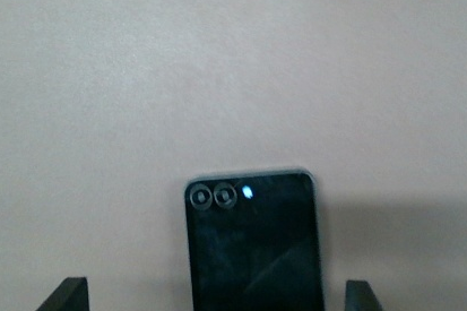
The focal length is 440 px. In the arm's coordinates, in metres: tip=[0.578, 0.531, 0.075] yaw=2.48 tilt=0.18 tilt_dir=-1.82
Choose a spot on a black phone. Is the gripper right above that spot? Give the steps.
Black phone: at (254, 247)
Going straight down, the gripper lands at: (238, 248)
Gap right in the image ≈ 0.009 m
Gap up in the image ≈ 0.000 m
Image right, in the arm's axes = (cos(yaw), sin(yaw)) = (cos(2.48), sin(2.48)) = (-0.789, 0.614)
Image up, in the arm's axes = (-sin(yaw), cos(yaw)) = (-0.614, -0.789)
Move = gap right · image right + gap up · image up = 0.009 · (-0.789, 0.614) + 0.000 · (-0.614, -0.789) = (-0.007, 0.006) m
New position = tip + move = (0.578, 0.531) + (-0.007, 0.006) = (0.571, 0.537) m
Length of the move = √((-0.007)² + 0.006²) = 0.009 m
Lined up (within 0.02 m)? 0.009 < 0.02, so yes
